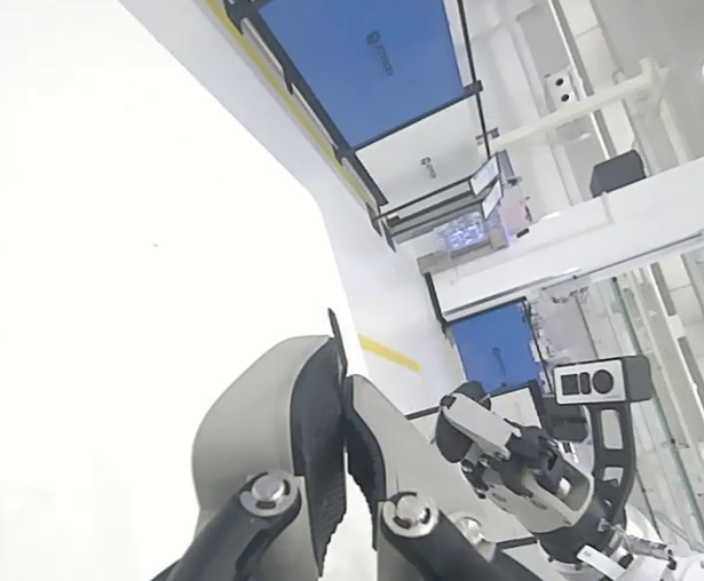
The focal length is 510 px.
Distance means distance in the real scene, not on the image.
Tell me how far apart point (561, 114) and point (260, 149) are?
4092 millimetres

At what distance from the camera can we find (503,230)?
3622mm

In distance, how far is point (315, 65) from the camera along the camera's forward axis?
93.12 inches

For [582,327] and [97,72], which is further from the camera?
[582,327]

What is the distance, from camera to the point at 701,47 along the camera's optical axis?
4.085 metres

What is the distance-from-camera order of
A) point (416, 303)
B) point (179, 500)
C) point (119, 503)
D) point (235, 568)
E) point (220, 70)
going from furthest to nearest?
point (416, 303) > point (220, 70) > point (179, 500) > point (119, 503) > point (235, 568)

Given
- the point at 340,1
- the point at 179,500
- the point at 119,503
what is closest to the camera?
the point at 119,503

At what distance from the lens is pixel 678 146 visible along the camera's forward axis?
4.000m

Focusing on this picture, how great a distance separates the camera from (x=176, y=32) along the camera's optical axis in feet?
5.432

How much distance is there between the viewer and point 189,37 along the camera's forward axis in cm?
172.6

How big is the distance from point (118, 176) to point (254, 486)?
0.313m

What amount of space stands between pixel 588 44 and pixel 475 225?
2.183 meters

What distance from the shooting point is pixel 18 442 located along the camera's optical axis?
0.209m

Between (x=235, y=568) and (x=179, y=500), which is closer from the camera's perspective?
(x=235, y=568)

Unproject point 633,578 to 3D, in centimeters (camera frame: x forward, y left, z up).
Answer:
(32.1, -18.8, -19.5)

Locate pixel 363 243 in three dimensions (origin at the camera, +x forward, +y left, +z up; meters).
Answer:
(2.792, -0.060, 0.215)

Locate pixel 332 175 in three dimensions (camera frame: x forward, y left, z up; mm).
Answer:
(2663, 101, 538)

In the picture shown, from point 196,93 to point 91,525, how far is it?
399 mm

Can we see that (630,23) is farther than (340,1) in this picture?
Yes

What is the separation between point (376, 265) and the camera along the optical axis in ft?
9.339

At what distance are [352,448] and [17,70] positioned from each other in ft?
0.986

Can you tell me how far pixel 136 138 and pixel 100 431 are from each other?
0.221m

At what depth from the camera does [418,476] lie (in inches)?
3.72
